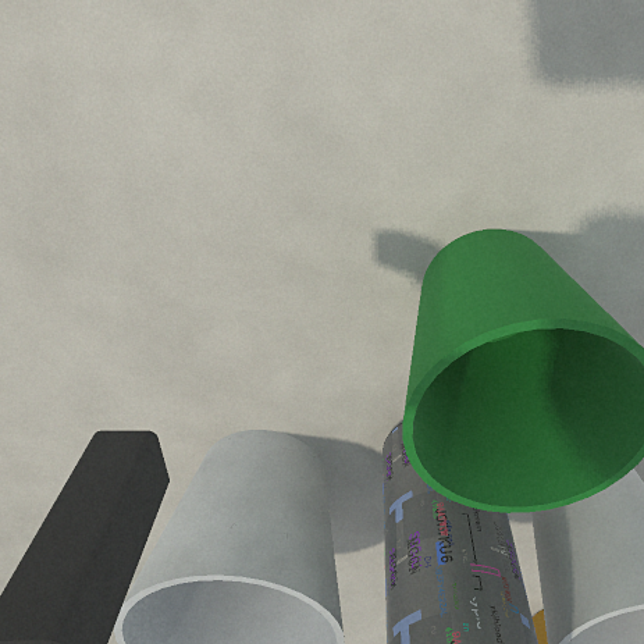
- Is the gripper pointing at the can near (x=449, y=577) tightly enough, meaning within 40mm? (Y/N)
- N
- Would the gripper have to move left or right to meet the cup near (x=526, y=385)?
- Right
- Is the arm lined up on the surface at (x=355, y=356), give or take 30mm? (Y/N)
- N
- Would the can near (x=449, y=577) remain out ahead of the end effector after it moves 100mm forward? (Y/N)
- N
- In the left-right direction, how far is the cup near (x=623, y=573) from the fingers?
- 84mm to the right
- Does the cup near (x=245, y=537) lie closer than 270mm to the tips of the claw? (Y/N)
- Y
